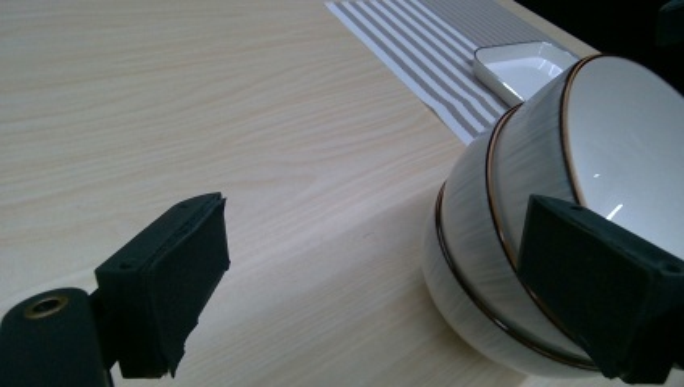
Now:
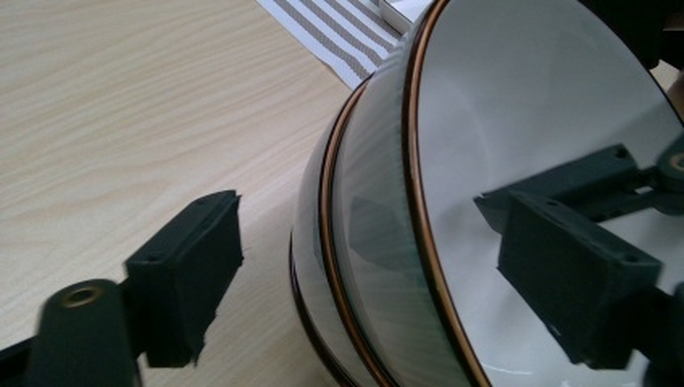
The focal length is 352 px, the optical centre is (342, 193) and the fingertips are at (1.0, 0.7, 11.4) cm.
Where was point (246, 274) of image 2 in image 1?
[370, 251]
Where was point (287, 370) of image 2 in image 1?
[404, 320]
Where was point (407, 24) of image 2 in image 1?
[497, 81]
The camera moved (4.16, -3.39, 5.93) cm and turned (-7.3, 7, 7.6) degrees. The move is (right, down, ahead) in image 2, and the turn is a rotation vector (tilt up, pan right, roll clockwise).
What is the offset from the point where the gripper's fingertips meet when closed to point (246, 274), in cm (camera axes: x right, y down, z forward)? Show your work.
In image 1: (370, 251)
Lens distortion: small
Corrected for the turn = (370, 251) rotated by (7.3, -7, -7.6) degrees = (331, 204)
Shift in x = 331 - 246 = 85 px
Pixels from centre = 331 - 342 = -11 px
Depth = (focal length * move right - pixels from centre * move ahead) / shift = (352 * 4.16 - (-11) * 5.93) / 85 = (1464.32 - (-65.23)) / 85 = 1529.55 / 85 = 18.0 cm
Right of the camera = (x - centre x) * depth / focal length = (246 - 342) * 18.0 / 352 = -4.9 cm
Down from the camera = (y - centre y) * depth / focal length = (274 - 193) * 18.0 / 352 = 4.1 cm
Offset = (right, down, depth) - fingertips = (-4.9, 4.1, 18.0) - (1.0, 0.7, 11.4) = (-5.9, 3.4, 6.6) cm
Between the fingers? no
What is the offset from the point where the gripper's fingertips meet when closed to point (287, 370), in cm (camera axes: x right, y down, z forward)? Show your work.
In image 1: (404, 320)
Lens distortion: small
Corrected for the turn = (404, 320) rotated by (7.3, -7, -7.6) degrees = (372, 264)
Shift in y = 264 - 370 = -106 px
Pixels from centre = 264 - 193 = 71 px
Depth = (focal length * move down - pixels from centre * move ahead) / shift = (352 * (-3.39) - 71 * 5.93) / (-106) = (-1193.28 - 421.03) / (-106) = -1614.31 / (-106) = 15.2 cm
Right of the camera = (x - centre x) * depth / focal length = (287 - 342) * 15.2 / 352 = -2.4 cm
Down from the camera = (y - centre y) * depth / focal length = (370 - 193) * 15.2 / 352 = 7.6 cm
Offset = (right, down, depth) - fingertips = (-2.4, 7.6, 15.2) - (1.0, 0.7, 11.4) = (-3.4, 6.9, 3.8) cm
Between the fingers? no
